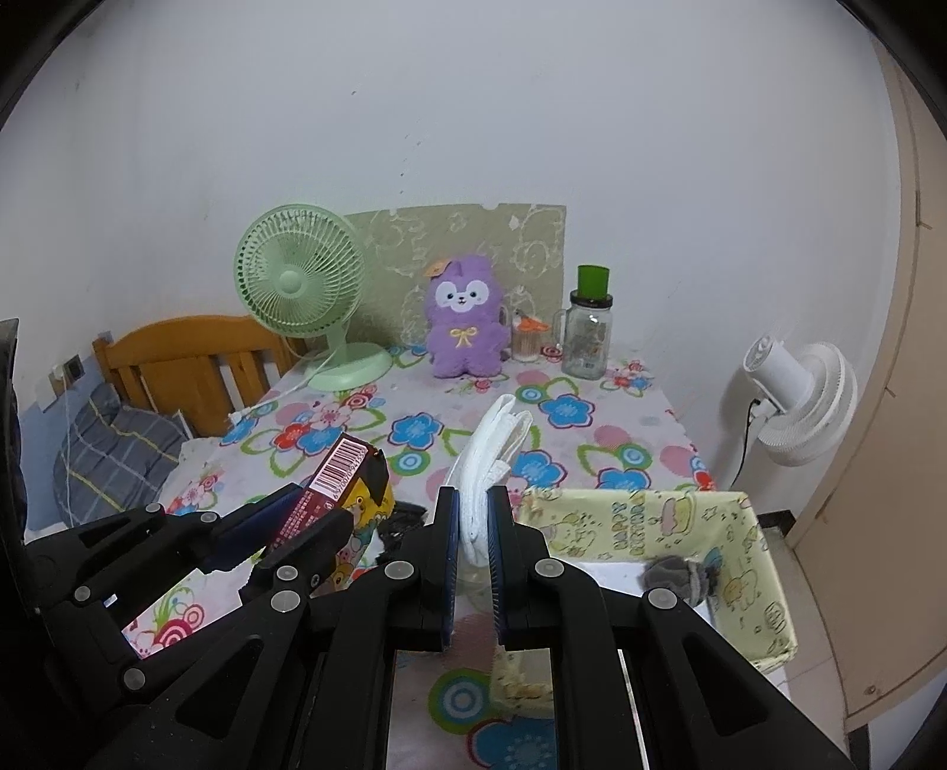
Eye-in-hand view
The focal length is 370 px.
the green desk fan distance to camera (meters): 0.46
the folded white cloth observed depth (meters): 0.13
proximity winner the carton vs the green lid: carton
nearer of the yellow patterned fabric box and the wooden chair: yellow patterned fabric box
the purple plush toy grasp width (meters): 0.12
